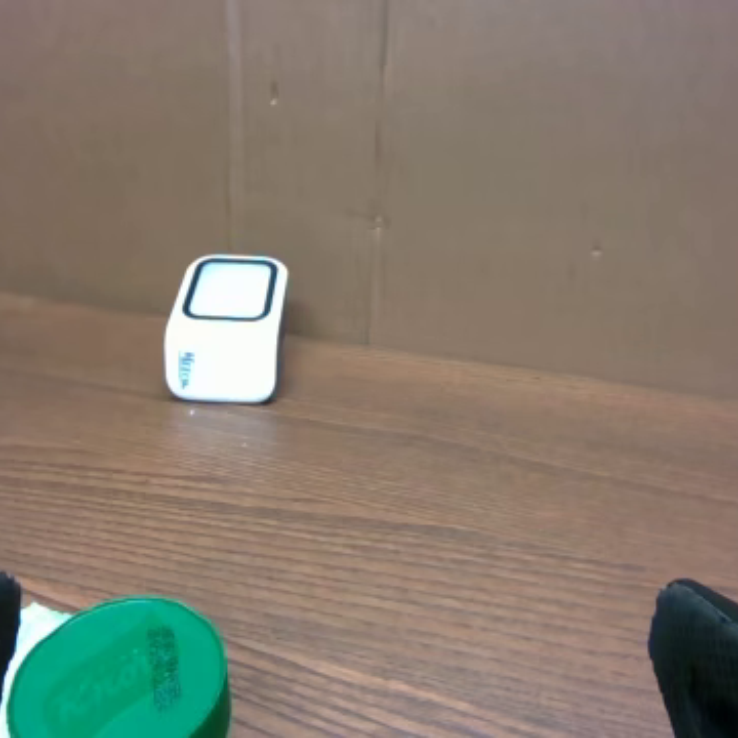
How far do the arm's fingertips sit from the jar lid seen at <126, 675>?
approximately 0.14 metres
